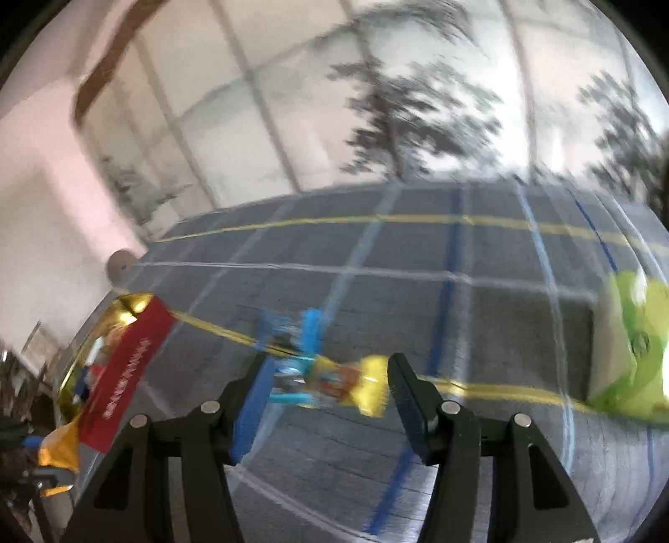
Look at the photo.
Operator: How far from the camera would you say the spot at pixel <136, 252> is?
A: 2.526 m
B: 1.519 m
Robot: A: 2.526 m
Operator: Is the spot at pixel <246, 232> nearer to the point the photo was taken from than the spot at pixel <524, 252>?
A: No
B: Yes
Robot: A: No
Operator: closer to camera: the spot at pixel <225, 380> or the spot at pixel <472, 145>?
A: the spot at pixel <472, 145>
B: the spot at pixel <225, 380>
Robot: B: the spot at pixel <225, 380>
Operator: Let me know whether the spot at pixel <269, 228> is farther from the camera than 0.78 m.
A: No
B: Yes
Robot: A: No
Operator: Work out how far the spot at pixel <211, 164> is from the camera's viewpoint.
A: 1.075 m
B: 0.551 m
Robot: A: 1.075 m
